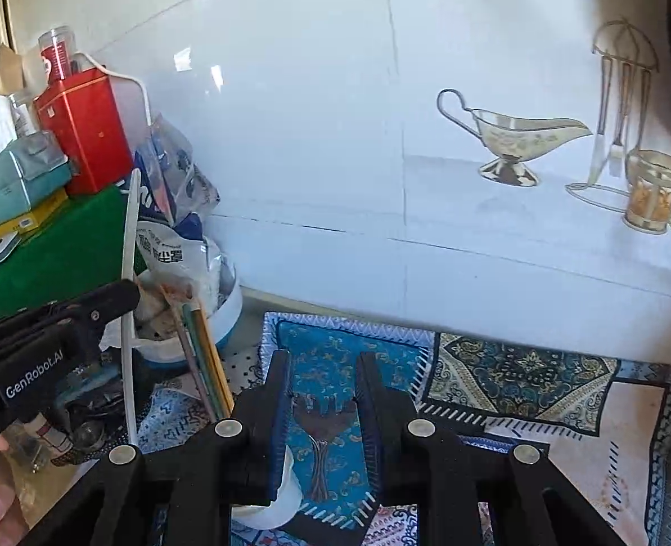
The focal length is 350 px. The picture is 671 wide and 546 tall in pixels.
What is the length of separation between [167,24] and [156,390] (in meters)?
0.446

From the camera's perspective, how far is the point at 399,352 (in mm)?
439

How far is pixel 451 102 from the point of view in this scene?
0.826ft

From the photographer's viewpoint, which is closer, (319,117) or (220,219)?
(319,117)

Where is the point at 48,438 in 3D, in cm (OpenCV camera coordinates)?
(-39.3, 22.9, 31.4)

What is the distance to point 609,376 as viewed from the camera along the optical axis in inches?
12.22

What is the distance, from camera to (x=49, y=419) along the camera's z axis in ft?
1.043

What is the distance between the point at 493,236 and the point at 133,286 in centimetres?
30.2

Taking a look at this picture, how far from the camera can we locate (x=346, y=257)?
0.407 m

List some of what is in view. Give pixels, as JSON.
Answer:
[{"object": "cup", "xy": [281, 502]}, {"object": "pale utensil", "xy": [130, 265]}]

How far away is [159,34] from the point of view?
0.308 metres

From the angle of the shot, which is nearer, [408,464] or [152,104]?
[408,464]

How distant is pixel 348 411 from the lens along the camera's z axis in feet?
1.288

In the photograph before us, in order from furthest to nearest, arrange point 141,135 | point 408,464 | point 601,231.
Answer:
point 141,135
point 601,231
point 408,464

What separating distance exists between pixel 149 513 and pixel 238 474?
2.5cm

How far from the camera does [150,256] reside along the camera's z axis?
1.252 ft

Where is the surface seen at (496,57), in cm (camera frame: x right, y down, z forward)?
(12.8, -16.7, 21.1)

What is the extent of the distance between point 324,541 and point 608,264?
15.24 inches
